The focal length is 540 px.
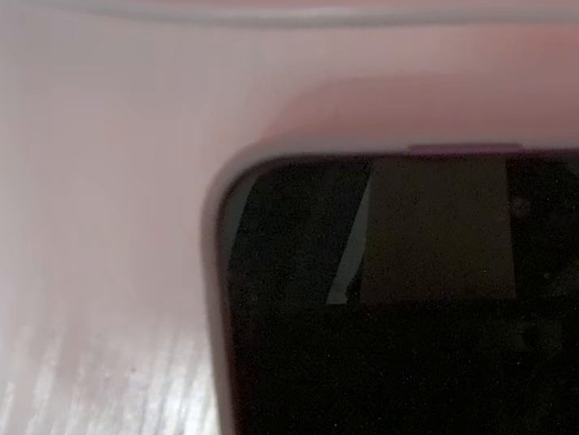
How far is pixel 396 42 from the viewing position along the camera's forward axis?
80mm

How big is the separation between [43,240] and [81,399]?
0.025m

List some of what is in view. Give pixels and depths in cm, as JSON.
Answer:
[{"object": "phone", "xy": [462, 345], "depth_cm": 8.2}]

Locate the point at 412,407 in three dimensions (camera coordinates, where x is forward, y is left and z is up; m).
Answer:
(0.085, -0.019, -0.029)

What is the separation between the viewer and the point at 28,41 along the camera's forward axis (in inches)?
3.69

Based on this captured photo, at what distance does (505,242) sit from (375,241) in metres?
0.020

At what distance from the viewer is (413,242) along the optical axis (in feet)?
0.273

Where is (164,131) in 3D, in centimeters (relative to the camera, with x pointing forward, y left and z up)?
(9.1, 1.7, 1.2)

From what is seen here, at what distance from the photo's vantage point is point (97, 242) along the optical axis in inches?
3.83

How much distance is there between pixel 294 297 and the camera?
8.9 cm

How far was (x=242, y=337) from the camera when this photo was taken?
0.305 feet

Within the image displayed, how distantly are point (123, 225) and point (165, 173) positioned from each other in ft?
0.034

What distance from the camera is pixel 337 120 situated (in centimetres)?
8.5

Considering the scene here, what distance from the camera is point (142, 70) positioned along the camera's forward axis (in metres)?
0.090

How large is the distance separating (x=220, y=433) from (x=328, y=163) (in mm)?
47

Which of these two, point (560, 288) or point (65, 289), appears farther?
point (65, 289)

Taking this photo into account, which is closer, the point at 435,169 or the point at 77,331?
the point at 435,169
